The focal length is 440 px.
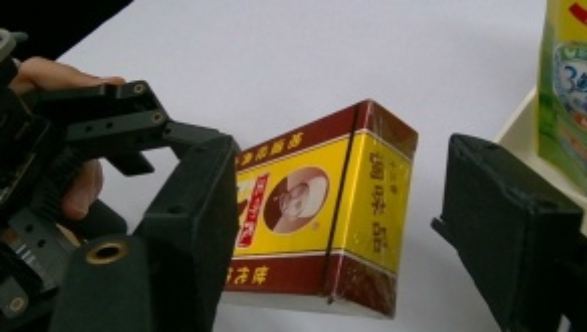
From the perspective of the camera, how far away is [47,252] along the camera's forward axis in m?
0.183

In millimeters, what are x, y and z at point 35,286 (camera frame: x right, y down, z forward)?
(-104, 48, 182)

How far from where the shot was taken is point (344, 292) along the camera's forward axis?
0.116 m

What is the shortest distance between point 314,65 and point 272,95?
0.155 feet

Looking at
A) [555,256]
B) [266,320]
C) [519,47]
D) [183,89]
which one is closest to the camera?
[555,256]

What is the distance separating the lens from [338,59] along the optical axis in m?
0.384

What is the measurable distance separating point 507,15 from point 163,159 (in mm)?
315

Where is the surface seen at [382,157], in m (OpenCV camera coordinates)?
(0.025, -0.002, 0.120)

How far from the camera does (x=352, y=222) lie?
0.122 metres

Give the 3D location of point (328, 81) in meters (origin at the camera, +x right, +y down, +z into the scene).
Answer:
(0.031, -0.073, 0.373)

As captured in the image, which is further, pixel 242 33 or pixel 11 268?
pixel 242 33

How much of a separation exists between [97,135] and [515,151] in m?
0.223

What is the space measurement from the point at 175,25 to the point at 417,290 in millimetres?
416

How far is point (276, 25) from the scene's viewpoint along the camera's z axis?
1.464ft

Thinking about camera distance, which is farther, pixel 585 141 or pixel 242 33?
pixel 242 33

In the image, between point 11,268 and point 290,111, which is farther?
point 290,111

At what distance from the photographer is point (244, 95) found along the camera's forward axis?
1.312 feet

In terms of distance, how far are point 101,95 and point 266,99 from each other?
191 mm

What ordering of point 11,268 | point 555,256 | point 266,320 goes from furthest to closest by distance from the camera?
point 266,320, point 11,268, point 555,256

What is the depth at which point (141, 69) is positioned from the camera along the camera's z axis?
1.593 ft

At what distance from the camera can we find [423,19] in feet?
1.237

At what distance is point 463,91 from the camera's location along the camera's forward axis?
0.318m

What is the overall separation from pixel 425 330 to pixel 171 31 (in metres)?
0.428
